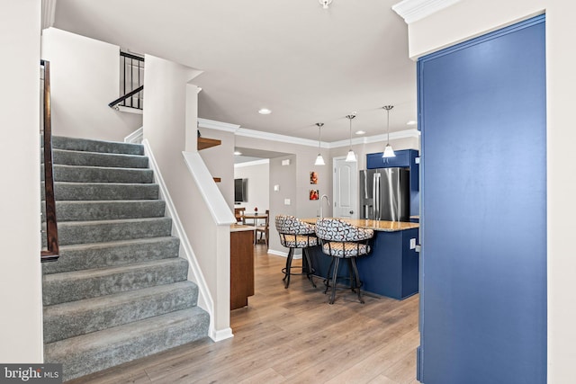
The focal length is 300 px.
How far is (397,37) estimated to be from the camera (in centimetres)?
225

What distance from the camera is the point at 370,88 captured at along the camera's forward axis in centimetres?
333

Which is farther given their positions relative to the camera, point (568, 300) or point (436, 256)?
point (436, 256)

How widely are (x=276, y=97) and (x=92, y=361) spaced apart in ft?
10.1

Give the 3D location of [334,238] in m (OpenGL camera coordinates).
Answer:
(0.55, -0.56, -3.60)

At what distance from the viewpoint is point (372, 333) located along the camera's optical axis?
9.29ft

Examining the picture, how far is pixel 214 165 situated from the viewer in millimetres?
4879

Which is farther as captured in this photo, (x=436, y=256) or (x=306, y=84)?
(x=306, y=84)

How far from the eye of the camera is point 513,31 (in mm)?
1598

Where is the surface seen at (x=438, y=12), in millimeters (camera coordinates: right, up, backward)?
(927, 1107, -1858)

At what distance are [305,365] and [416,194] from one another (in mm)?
4197

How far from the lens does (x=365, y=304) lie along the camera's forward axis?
11.8ft

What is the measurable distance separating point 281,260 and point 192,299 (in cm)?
335

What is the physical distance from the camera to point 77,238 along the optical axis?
2.92 metres

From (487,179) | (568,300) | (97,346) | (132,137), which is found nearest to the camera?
(568,300)

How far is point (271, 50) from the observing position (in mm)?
2504

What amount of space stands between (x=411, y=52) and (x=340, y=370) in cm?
228

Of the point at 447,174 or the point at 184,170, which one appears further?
the point at 184,170

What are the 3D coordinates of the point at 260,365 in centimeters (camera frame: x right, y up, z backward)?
(-21, -130, -227)

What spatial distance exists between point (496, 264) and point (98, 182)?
406 centimetres

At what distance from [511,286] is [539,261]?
195 millimetres

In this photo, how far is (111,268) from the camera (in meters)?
2.78

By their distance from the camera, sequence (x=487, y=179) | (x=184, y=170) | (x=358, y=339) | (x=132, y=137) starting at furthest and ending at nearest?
(x=132, y=137)
(x=184, y=170)
(x=358, y=339)
(x=487, y=179)
